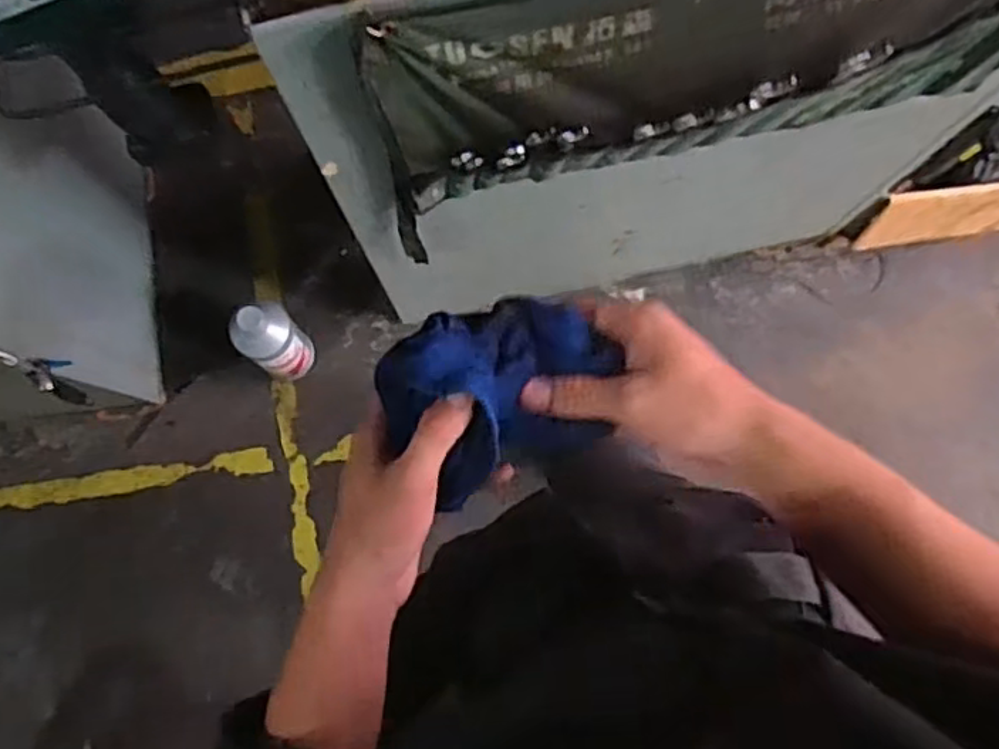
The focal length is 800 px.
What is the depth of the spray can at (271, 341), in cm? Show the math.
Endpoints: (238, 308), (305, 375)
Actual size ≈ 15.9 cm
Size in pixels = √((305 − 238)² + (375 − 308)²) = 95 px
Distance from the camera = focal length × actual size / size in pixels = 800 × 15.9 / 95 = 133.9 cm
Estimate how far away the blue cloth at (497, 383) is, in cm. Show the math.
Endpoints: (384, 453), (614, 342)
Actual size ≈ 13.6 cm
Size in pixels = √((614 − 384)² + (453 − 342)²) = 255 px
Distance from the camera = focal length × actual size / size in pixels = 800 × 13.6 / 255 = 42.7 cm
